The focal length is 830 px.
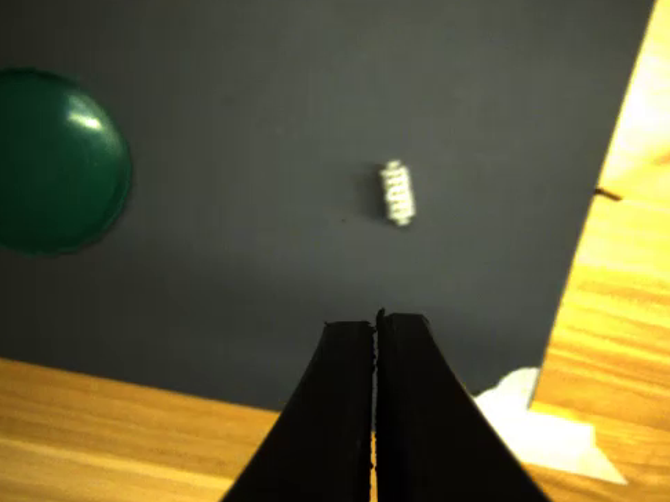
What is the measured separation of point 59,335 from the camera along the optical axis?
344mm

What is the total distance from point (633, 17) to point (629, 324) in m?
0.13

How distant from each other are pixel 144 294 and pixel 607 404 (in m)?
0.20

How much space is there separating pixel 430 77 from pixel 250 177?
0.08 m

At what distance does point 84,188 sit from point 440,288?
148mm

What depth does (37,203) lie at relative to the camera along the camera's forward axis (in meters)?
0.33

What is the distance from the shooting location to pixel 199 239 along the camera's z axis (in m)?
0.34

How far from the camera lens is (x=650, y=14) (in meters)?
0.33

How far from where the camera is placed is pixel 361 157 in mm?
340

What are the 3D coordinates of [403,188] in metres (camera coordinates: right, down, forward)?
(0.026, -0.024, 0.319)

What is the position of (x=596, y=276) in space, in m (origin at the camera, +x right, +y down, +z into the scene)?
(0.109, 0.011, 0.348)

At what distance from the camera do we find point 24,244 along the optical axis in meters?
0.34

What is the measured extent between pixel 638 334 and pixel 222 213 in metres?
0.18

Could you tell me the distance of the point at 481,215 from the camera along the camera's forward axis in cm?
34.4

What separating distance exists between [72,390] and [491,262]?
7.08 inches

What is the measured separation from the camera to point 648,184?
344 millimetres

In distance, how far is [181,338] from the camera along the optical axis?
346 millimetres

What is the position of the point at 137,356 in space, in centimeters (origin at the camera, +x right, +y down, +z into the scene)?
(-8.1, 4.3, 34.6)
